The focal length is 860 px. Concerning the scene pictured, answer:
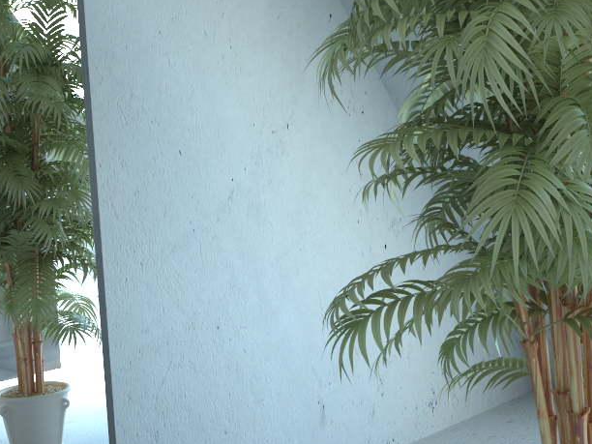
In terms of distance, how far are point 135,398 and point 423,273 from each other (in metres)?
1.37

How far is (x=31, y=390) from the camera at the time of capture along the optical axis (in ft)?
6.78

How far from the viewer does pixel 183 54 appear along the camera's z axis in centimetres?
243

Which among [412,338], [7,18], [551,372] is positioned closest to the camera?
[7,18]

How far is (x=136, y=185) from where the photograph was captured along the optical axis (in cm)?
229

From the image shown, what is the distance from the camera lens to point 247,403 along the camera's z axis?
258 centimetres

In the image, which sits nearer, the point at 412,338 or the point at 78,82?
the point at 78,82

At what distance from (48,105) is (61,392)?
0.72 meters

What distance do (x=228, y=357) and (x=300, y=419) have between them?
1.24 ft

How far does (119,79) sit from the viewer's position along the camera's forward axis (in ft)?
7.41

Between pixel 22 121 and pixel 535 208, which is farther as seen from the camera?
pixel 22 121

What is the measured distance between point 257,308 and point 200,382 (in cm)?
30

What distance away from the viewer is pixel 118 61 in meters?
2.26

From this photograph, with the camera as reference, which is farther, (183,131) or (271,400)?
(271,400)

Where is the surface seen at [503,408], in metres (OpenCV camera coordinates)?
(0.84, 0.75, 3.57)

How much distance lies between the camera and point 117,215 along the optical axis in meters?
2.25

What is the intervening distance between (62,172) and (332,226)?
104 centimetres

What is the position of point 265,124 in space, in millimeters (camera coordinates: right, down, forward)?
(-95, -305, 2667)

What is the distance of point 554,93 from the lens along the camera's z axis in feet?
5.49

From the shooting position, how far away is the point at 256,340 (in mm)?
2614

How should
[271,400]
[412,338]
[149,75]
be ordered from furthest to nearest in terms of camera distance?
[412,338] → [271,400] → [149,75]

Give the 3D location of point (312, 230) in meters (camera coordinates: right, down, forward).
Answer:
(0.05, 0.03, 2.82)

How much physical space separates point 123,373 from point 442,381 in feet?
4.92
